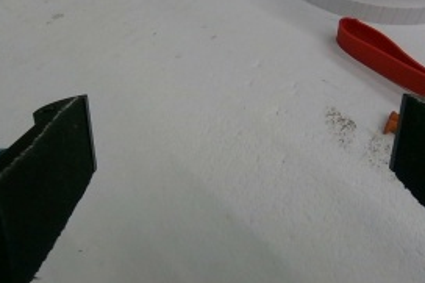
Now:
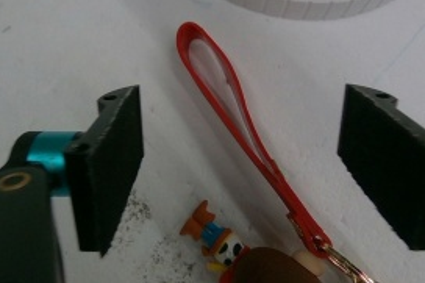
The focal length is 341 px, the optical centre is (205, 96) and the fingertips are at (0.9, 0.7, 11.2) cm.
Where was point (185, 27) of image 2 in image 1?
[344, 20]
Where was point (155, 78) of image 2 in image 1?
[324, 55]
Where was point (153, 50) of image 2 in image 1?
[316, 43]
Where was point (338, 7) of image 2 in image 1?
[414, 12]
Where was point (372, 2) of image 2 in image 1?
out of view
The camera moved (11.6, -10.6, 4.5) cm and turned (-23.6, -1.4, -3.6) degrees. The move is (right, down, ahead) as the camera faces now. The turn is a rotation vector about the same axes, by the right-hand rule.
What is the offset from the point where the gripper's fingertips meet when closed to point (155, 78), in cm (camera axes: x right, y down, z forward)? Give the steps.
Same point in image 1: (324, 55)
Lens distortion: small
Without the rotation = (324, 55) rotated by (23.6, 1.4, 3.6) degrees = (359, -96)
Parallax in x = 359 − 155 = 204 px
Pixels from centre = 359 − 205 = 154 px
Depth = (focal length × move right − pixels from centre × move ahead) ÷ parallax = (341 × 11.6 − 154 × 4.5) ÷ 204 = (3955.6 − 693) ÷ 204 = 3262.6 ÷ 204 = 16.0 cm
Right of the camera = (x − centre x) × depth ÷ focal length = (155 − 205) × 16.0 ÷ 341 = -2.3 cm
Down from the camera = (y − centre y) × depth ÷ focal length = (78 − 96) × 16.0 ÷ 341 = -0.8 cm
From the fingertips = (right, down, depth) − fingertips = (-2.3, -0.8, 16.0) − (0.9, 0.7, 11.2) = (-3.2, -1.5, 4.8) cm
Between the fingers? no
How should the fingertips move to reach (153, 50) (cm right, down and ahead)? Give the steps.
Same point in image 1: (316, 43)
Lens distortion: small
Without the rotation = (316, 43) rotated by (23.6, 1.4, 3.6) degrees = (353, -113)
Parallax in x = 353 − 153 = 200 px
Pixels from centre = 353 − 205 = 148 px
Depth = (focal length × move right − pixels from centre × move ahead) ÷ parallax = (341 × 11.6 − 148 × 4.5) ÷ 200 = (3955.6 − 666) ÷ 200 = 3289.6 ÷ 200 = 16.4 cm
Right of the camera = (x − centre x) × depth ÷ focal length = (153 − 205) × 16.4 ÷ 341 = -2.5 cm
Down from the camera = (y − centre y) × depth ÷ focal length = (50 − 96) × 16.4 ÷ 341 = -2.2 cm
From the fingertips = (right, down, depth) − fingertips = (-2.5, -2.2, 16.4) − (0.9, 0.7, 11.2) = (-3.4, -2.9, 5.2) cm
Between the fingers? no
